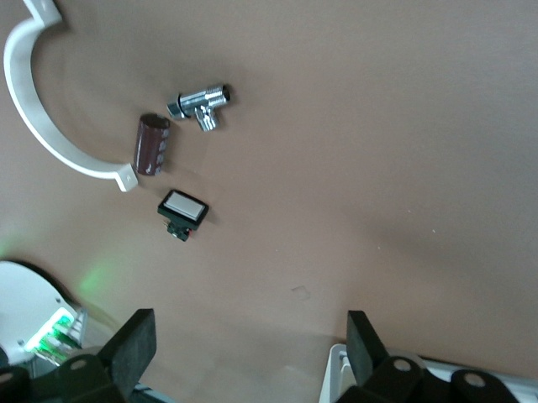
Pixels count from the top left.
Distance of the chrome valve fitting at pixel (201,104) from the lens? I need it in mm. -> Its depth is about 297 millimetres.
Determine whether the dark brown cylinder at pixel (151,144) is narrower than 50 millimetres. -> Yes
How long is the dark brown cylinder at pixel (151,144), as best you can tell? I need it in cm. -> I'd say 6.6 centimetres.
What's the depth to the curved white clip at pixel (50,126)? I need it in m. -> Depth: 0.369 metres.
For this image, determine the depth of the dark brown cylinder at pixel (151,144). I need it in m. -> The camera is 0.329 metres from the dark brown cylinder at pixel (151,144).
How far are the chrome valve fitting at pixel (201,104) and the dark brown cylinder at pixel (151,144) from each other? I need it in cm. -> roughly 7.3 centimetres
